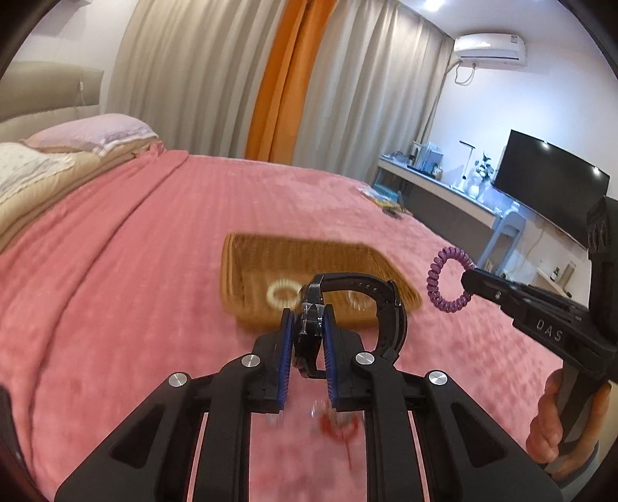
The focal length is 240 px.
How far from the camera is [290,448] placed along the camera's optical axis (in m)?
0.169

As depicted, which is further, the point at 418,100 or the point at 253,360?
the point at 418,100

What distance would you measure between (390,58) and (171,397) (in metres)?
2.650

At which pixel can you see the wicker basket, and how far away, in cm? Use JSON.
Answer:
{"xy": [247, 270], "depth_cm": 39.1}

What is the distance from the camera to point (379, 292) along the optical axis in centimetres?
13.9

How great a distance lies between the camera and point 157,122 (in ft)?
4.738

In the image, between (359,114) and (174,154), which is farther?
(359,114)

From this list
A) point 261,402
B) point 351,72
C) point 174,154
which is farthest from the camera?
point 351,72

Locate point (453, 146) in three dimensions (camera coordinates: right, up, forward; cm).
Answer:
(142.1, 107.9, 184.7)

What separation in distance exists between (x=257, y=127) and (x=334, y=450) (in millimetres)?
2063

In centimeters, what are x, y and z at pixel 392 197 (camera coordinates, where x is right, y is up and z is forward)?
(69.5, 48.9, 186.2)

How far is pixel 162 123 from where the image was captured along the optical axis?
4.791 feet

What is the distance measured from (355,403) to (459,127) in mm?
2581

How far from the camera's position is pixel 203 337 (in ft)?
0.855

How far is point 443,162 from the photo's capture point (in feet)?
6.528

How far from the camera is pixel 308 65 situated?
5.137 ft

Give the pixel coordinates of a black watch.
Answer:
(349, 309)

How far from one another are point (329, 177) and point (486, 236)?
4.028 feet

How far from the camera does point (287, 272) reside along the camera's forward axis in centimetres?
41.5
